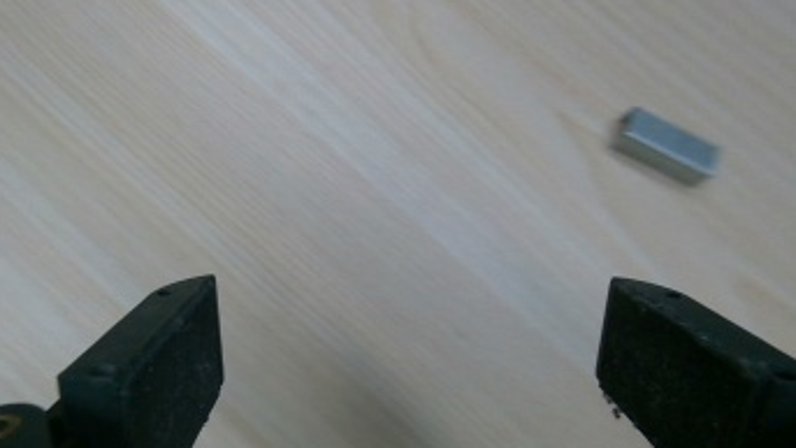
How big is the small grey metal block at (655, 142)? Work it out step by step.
Real size ≈ 3.7 cm
Endpoints: (617, 123), (713, 171)
Apparent size = √((713 − 617)² + (171 − 123)²) = 107 px
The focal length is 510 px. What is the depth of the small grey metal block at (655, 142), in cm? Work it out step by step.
Distance = focal length × real size / apparent size = 510 × 3.7 / 107 = 17.6 cm
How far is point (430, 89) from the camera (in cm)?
17.7
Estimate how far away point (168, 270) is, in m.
0.15
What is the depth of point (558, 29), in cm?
19.1
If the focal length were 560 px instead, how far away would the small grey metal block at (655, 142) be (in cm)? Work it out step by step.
Distance = focal length × real size / apparent size = 560 × 3.7 / 107 = 19.4 cm
